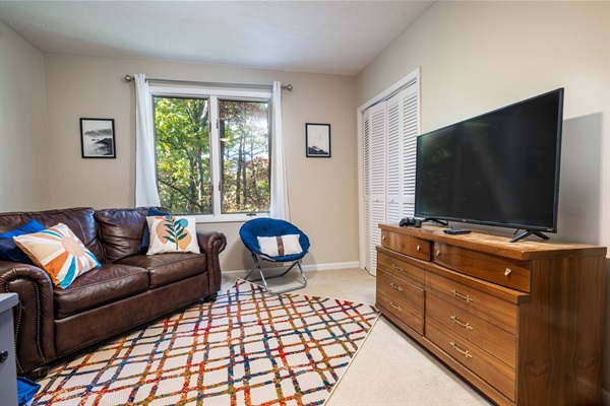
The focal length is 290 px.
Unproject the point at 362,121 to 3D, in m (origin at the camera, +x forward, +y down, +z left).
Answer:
(3.80, -1.07, -0.75)

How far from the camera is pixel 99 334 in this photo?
192cm

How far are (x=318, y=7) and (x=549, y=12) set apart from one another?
1613 mm

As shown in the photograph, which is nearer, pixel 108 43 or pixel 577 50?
pixel 577 50

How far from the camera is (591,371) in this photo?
1.32 m

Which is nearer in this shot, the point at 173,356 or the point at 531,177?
the point at 531,177

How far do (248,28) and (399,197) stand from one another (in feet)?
7.24

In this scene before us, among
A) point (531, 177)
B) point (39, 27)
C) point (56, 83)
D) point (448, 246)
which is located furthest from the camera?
point (56, 83)

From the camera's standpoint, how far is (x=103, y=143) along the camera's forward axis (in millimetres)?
3320

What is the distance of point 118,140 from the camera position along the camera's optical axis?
3.36 m

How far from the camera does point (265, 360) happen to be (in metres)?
1.79

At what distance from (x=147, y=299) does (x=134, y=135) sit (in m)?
2.08

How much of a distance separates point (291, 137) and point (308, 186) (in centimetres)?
67

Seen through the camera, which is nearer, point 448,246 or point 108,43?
point 448,246

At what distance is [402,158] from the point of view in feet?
9.64

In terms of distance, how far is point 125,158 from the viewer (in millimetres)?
3387

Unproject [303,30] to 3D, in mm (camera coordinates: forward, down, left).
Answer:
(2805, -1656, 15)

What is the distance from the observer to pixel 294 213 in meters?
3.83

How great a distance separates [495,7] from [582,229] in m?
1.44

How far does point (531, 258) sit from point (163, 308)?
7.96 ft

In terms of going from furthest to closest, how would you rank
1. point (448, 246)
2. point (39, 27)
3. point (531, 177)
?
point (39, 27), point (448, 246), point (531, 177)

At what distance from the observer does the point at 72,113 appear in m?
3.25

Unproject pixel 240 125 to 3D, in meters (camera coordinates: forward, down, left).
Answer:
(3.73, -0.99, 0.82)
